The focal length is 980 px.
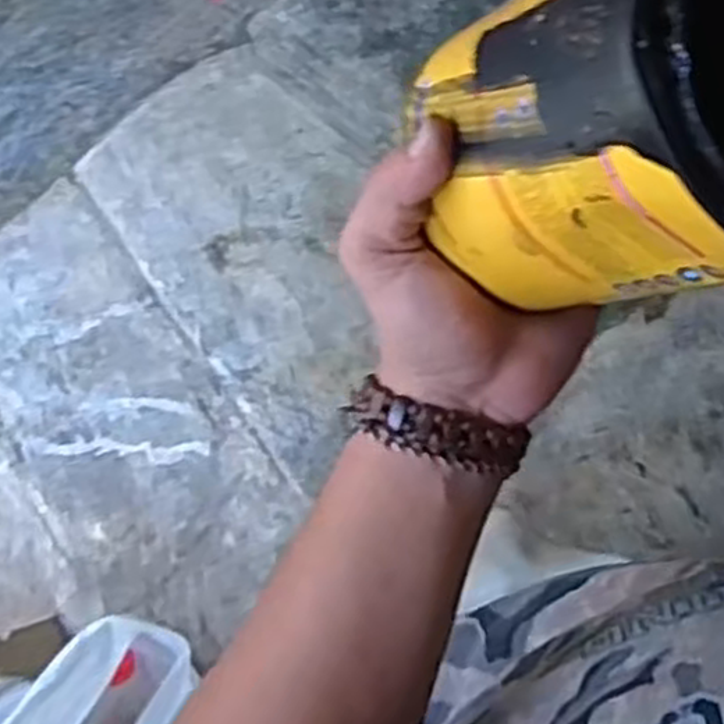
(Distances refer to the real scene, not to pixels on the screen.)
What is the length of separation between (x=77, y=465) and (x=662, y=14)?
1.336 meters

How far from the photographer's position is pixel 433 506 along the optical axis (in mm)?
341

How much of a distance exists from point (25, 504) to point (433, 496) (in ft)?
4.156

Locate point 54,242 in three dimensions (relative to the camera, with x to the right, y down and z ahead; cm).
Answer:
(-44.8, -18.4, 150.4)

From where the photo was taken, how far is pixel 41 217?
1511 mm

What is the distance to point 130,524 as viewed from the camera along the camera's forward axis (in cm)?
142.1

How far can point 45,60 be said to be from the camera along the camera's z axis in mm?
1508

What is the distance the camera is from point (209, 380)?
1.397 meters

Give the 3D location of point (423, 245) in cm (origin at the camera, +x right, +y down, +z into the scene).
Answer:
(2.1, -4.0, 33.1)

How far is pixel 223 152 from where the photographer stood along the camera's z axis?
4.650 ft

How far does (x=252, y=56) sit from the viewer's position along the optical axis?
4.649 ft

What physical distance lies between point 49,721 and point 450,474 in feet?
2.028

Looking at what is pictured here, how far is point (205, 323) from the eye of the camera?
1.399 m

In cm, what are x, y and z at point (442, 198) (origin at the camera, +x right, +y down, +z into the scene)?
(2.6, -5.4, 31.5)

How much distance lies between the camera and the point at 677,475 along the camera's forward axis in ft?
4.093
